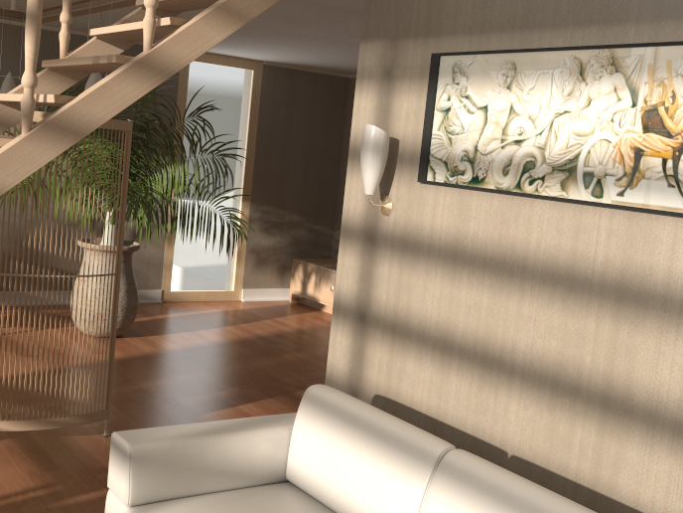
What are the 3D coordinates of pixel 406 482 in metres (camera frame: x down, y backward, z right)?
(0.69, -2.73, 0.20)

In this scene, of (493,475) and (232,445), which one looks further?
(232,445)

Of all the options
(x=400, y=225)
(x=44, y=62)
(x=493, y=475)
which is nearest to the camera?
(x=493, y=475)

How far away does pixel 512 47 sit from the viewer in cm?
303

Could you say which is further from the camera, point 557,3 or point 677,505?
point 557,3

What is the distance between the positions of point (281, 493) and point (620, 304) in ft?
4.30

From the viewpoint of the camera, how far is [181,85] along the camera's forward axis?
814 cm

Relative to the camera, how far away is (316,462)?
3.07 meters

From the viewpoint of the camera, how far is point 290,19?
560 cm

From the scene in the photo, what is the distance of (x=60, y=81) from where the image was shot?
154 inches

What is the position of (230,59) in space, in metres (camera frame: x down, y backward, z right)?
(-1.90, -8.41, -1.07)

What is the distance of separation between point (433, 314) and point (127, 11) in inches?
145

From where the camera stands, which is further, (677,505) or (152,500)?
(152,500)

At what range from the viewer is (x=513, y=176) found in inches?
118

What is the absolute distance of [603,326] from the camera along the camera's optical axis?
2.73 meters

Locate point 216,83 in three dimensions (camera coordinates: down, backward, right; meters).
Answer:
(-1.66, -8.38, -1.20)

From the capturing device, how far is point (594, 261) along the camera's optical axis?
9.06 ft

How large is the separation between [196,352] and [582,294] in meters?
4.24

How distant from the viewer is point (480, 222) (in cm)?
315

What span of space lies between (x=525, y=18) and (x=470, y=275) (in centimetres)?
91

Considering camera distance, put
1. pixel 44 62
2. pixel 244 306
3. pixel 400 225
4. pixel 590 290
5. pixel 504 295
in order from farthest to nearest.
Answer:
pixel 244 306 > pixel 44 62 > pixel 400 225 > pixel 504 295 > pixel 590 290

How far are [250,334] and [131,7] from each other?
2.90 meters

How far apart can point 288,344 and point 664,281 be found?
4.84m
